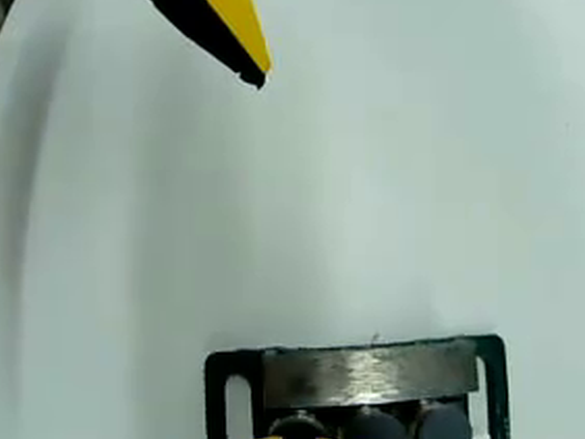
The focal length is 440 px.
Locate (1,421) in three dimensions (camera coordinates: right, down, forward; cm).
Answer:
(-15.5, 10.7, 17.9)

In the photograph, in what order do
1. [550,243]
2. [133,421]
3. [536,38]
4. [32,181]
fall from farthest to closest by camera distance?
[536,38], [32,181], [550,243], [133,421]

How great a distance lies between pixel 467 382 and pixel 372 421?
4.0 centimetres

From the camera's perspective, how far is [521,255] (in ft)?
0.658

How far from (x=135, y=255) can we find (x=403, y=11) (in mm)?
219

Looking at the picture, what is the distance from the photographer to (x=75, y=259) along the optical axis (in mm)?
207

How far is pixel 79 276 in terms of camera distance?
0.204 meters

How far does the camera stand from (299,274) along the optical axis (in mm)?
202

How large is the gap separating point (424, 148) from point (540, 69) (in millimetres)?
110

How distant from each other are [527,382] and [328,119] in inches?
6.64

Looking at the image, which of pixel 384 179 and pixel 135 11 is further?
pixel 135 11

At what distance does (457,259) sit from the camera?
201 millimetres

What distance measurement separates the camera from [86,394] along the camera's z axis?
18.4 cm

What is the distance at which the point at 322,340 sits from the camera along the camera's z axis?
0.191 meters

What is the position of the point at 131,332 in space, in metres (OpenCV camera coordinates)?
(-0.076, 0.054, 0.194)

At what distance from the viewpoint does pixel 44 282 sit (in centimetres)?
20.4

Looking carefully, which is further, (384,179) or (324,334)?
(384,179)

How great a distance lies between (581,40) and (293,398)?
0.305 metres

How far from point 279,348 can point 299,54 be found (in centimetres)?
16.4

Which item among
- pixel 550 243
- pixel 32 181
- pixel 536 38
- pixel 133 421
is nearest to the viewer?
pixel 133 421

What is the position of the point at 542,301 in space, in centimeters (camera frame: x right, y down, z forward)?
(12.5, 4.0, 19.2)

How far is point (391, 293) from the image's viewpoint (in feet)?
0.647

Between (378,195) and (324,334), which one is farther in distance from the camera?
(378,195)
